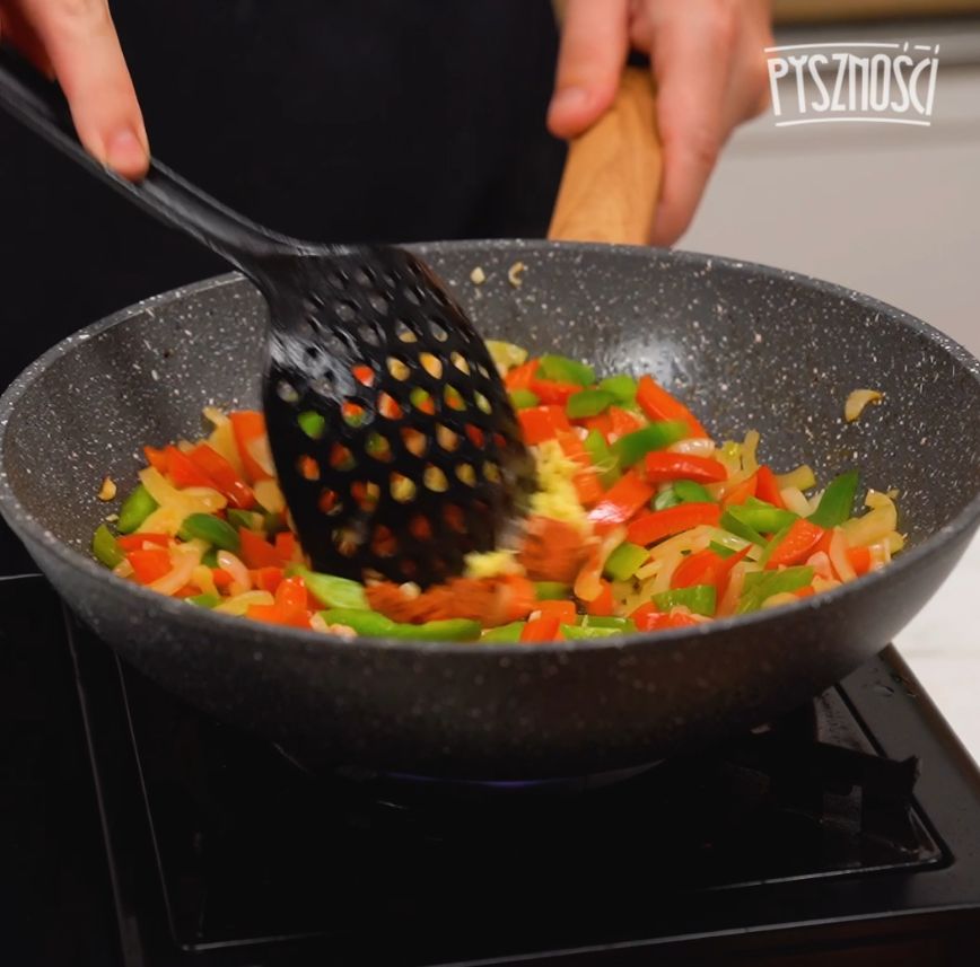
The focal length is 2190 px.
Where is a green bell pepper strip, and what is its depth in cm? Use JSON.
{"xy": [439, 630], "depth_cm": 60.3}
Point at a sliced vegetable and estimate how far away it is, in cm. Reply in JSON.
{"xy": [672, 521], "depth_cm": 67.8}
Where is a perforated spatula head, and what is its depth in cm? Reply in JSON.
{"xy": [387, 416], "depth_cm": 63.2}
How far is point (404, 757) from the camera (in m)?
0.55
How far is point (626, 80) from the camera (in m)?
0.80
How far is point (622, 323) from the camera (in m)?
0.76
